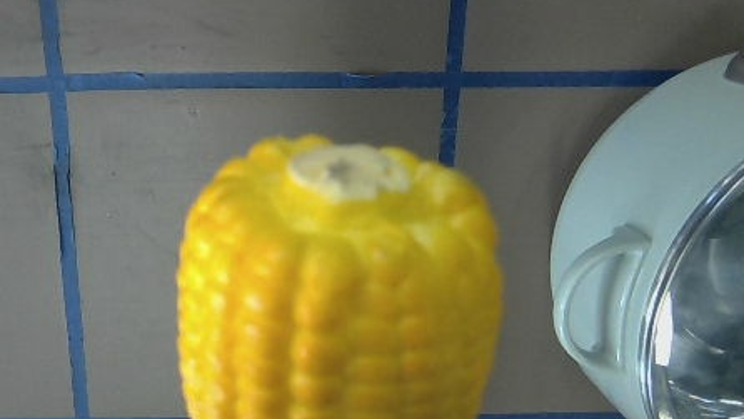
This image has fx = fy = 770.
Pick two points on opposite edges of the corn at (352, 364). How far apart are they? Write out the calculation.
Real size ≈ 4.9 cm
Edge pixels: (180, 364), (491, 364)
Apparent size = 491 − 180 = 311 px
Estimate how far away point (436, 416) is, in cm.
11.5
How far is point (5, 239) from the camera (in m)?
0.495
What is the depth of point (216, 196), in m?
0.118
